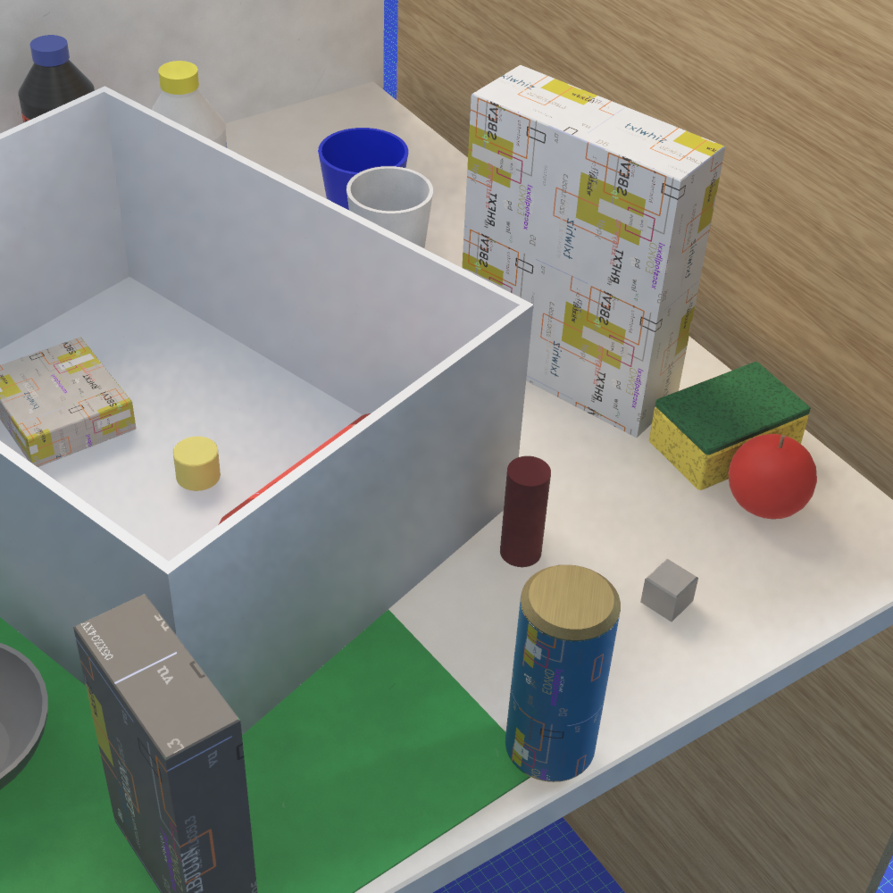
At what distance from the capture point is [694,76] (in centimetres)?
108.8

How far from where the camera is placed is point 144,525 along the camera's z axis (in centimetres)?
95.7

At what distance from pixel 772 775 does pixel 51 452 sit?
2.452ft

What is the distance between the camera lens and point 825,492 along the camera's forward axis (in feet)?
3.323

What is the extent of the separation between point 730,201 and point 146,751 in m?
0.665

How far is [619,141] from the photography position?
93.2 cm

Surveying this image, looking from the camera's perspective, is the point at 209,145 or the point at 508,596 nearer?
the point at 508,596

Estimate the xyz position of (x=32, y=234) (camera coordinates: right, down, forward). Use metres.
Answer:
(-0.309, -0.158, 1.061)

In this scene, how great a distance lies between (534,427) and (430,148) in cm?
40.0

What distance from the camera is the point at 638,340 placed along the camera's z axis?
99.5 centimetres

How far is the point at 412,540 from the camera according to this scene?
89.6cm

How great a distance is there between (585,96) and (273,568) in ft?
1.345

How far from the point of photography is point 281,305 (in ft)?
3.426

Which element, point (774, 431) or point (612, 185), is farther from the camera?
point (774, 431)

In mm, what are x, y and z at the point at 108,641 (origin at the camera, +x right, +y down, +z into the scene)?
(-160, 92, 673)

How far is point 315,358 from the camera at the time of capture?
105.0cm
